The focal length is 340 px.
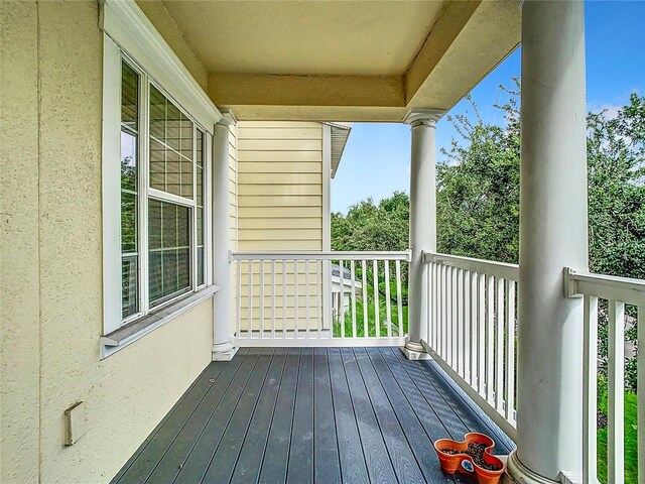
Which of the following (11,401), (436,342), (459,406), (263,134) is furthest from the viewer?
(263,134)

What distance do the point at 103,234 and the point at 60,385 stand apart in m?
0.64

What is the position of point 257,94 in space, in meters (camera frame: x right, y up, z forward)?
(-0.59, 1.34, 3.11)

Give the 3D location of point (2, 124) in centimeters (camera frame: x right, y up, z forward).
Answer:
(-100, 37, 107)

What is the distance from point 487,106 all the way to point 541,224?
16.4 ft

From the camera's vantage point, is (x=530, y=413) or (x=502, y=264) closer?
(x=530, y=413)

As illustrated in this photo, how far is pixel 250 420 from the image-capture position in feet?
7.14

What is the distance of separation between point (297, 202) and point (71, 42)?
3268 millimetres

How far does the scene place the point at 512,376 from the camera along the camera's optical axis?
6.35ft

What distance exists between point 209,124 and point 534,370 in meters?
3.05

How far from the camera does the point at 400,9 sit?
2.21 meters

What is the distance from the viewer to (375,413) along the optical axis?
2250 millimetres

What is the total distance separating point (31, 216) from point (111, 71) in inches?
33.1

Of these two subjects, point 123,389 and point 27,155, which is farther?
point 123,389

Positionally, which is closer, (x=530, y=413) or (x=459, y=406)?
(x=530, y=413)

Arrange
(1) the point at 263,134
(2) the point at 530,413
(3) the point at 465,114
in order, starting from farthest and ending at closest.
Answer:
(3) the point at 465,114
(1) the point at 263,134
(2) the point at 530,413

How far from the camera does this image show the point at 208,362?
3139 mm

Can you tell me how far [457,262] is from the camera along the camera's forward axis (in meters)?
2.59

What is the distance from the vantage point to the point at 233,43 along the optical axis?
2.62 meters

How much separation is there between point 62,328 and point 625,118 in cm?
372

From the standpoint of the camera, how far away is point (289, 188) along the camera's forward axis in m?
4.55

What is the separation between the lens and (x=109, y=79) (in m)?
1.61

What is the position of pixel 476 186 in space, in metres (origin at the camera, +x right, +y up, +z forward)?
(2.26, 0.82, 5.03)
